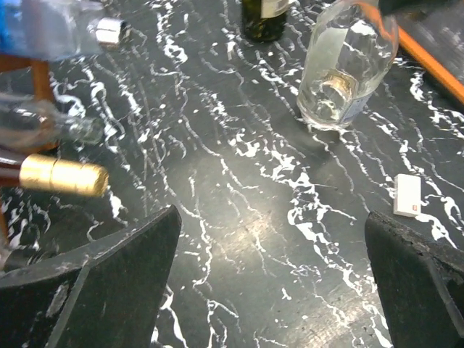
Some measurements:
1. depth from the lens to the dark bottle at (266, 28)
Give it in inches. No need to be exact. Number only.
19
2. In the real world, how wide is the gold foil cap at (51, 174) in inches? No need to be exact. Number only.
1
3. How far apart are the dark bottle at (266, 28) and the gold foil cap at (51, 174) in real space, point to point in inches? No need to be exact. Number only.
14
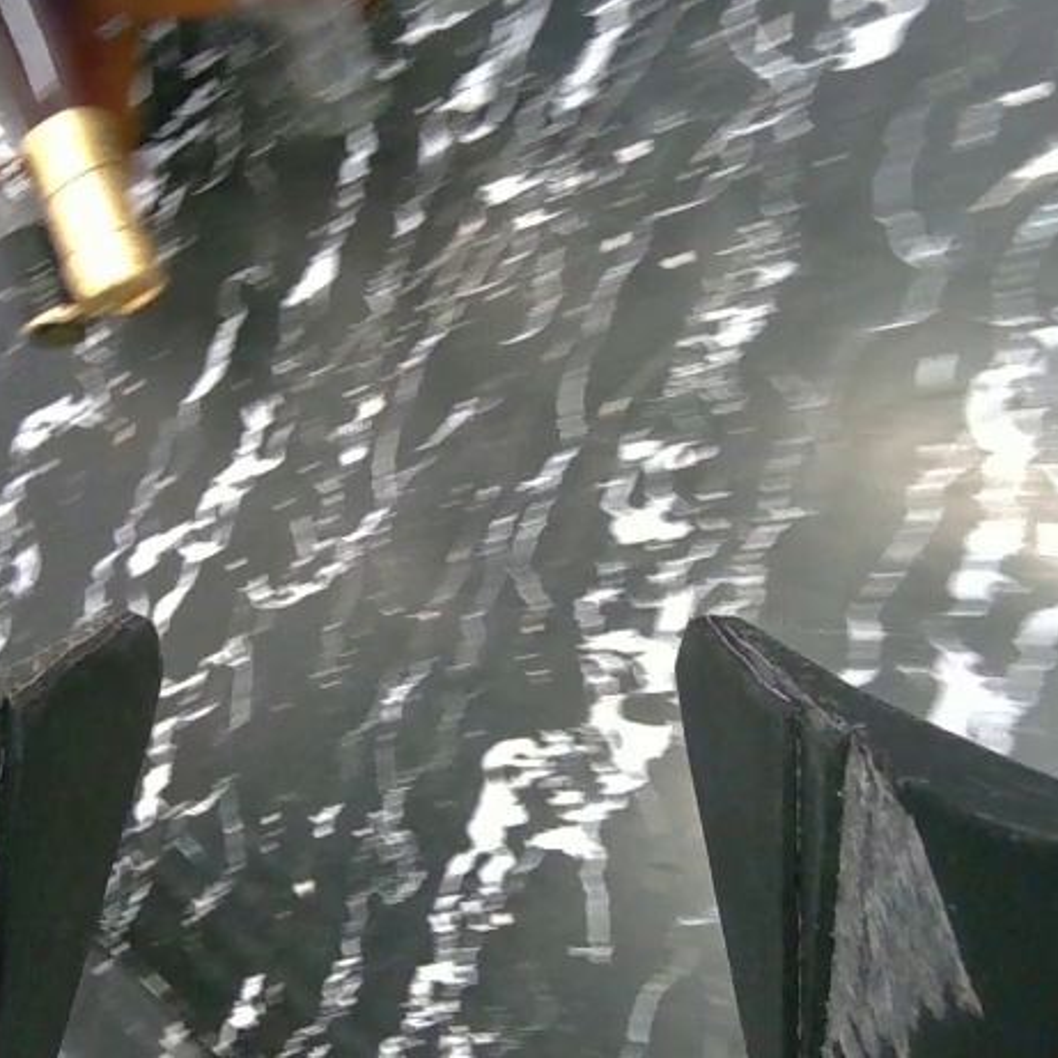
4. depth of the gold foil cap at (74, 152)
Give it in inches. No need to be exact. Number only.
13
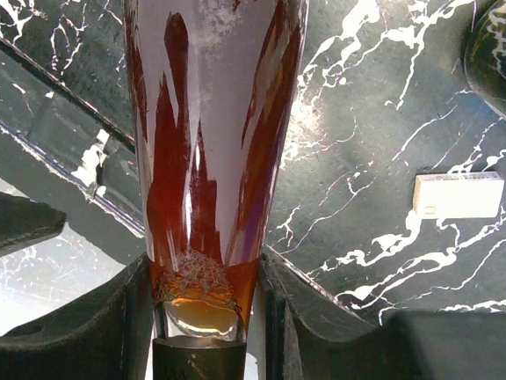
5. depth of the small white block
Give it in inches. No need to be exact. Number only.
11
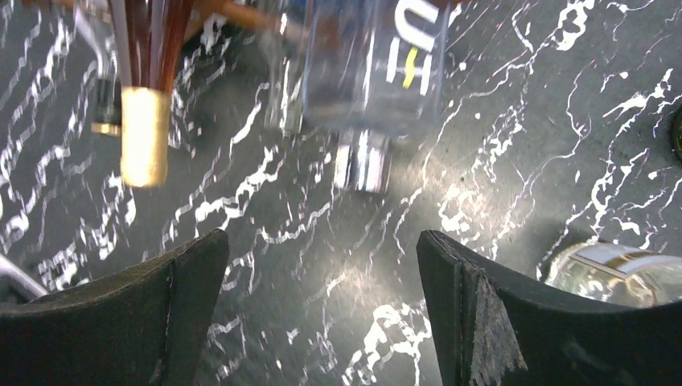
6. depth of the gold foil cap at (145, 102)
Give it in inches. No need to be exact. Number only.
9
